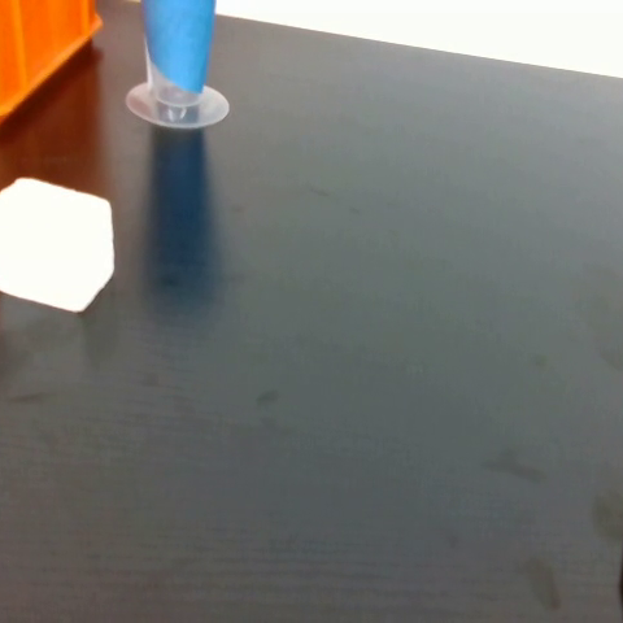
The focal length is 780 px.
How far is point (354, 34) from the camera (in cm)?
55.7
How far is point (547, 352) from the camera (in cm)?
31.0
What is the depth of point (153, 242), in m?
0.326
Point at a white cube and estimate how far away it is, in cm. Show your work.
Position in the image: (49, 242)
Edge pixels: (30, 301), (61, 187)
Apparent span = √((61 − 30)² + (301 − 187)²) = 118 px
True span ≈ 4.3 cm
Depth = focal length × true span / apparent span = 780 × 4.3 / 118 = 28.4 cm
